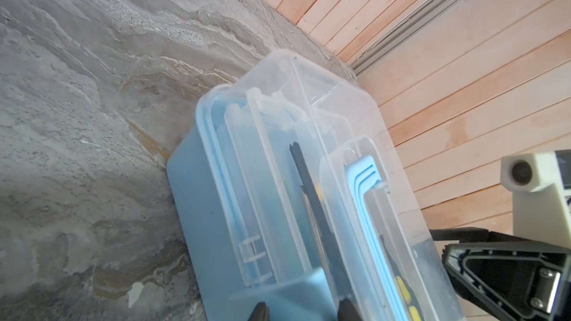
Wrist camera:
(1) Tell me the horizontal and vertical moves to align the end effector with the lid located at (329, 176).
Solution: Right: 1.5 cm / up: 3.5 cm.
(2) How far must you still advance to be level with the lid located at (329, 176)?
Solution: Roughly 4.6 cm.
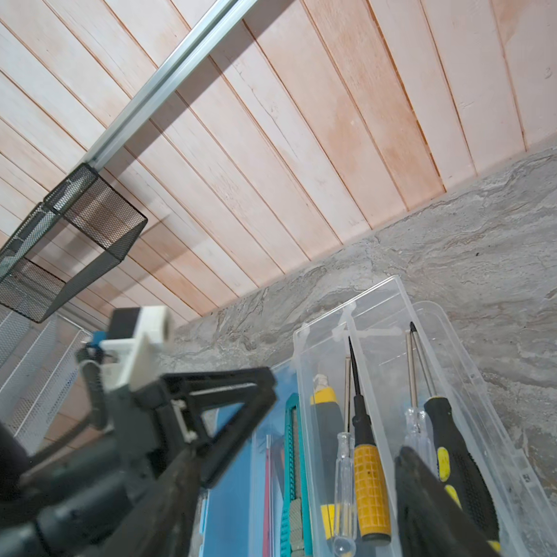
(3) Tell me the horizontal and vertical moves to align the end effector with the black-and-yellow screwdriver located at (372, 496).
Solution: Right: 5.7 cm / down: 13.0 cm.
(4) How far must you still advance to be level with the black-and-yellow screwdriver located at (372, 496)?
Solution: Roughly 7.1 cm.
